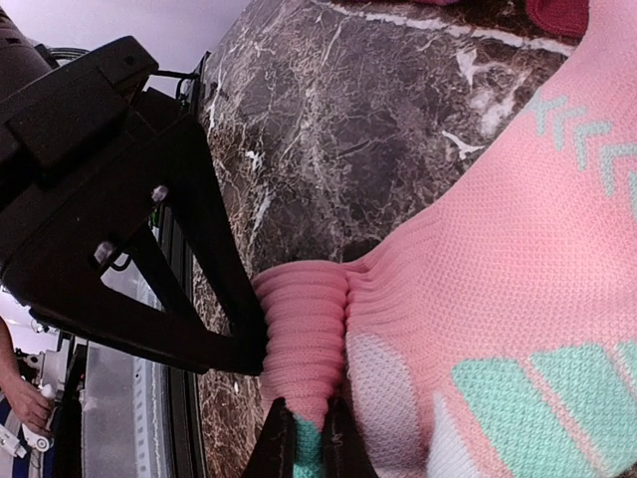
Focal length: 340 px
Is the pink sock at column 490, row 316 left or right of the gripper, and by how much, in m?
right by 0.039 m
